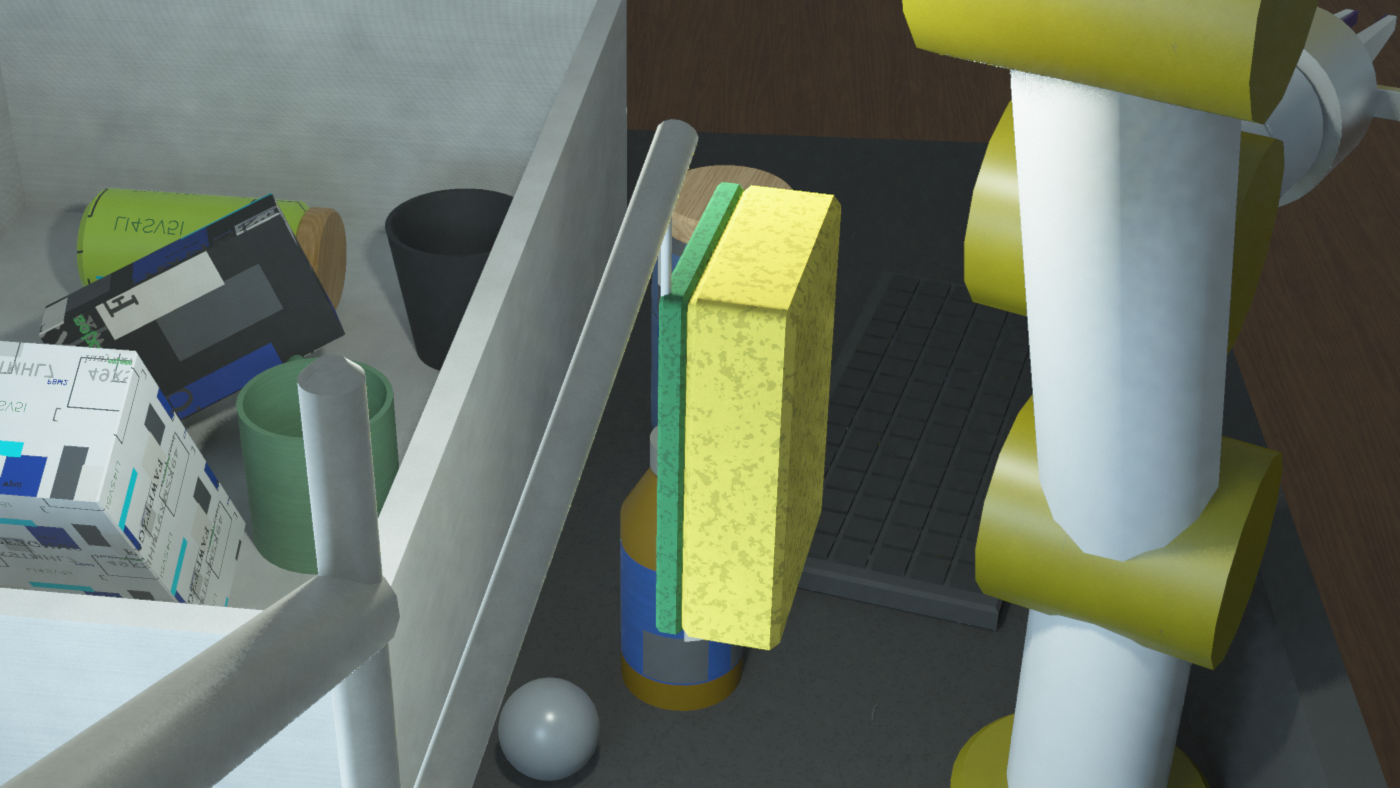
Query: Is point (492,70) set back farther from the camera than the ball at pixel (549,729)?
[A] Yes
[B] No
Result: A
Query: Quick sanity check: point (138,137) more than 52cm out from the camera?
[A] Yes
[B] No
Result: A
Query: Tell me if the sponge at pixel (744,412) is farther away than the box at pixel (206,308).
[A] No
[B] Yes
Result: A
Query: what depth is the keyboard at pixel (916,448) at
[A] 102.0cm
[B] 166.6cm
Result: A
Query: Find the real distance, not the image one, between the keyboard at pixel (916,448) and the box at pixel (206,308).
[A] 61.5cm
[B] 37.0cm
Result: B
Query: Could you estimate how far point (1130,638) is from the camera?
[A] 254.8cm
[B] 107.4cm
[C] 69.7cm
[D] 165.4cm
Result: C
